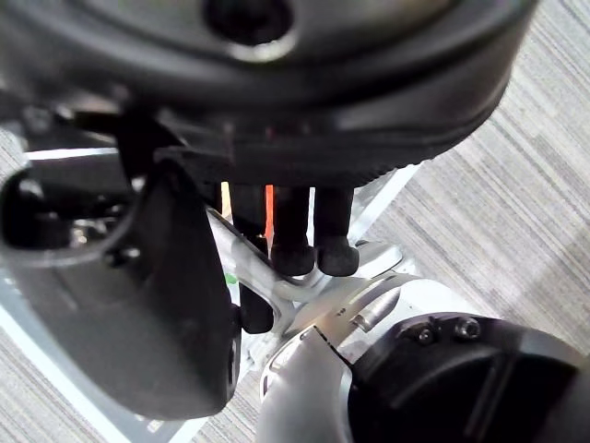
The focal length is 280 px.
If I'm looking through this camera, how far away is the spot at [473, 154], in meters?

About 0.620 m.

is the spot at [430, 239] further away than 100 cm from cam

No.

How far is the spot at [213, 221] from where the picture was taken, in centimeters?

9.9 cm or so.

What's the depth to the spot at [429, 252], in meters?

0.642 m.

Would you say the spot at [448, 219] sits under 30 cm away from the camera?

No.

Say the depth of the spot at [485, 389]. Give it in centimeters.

10.8 cm.

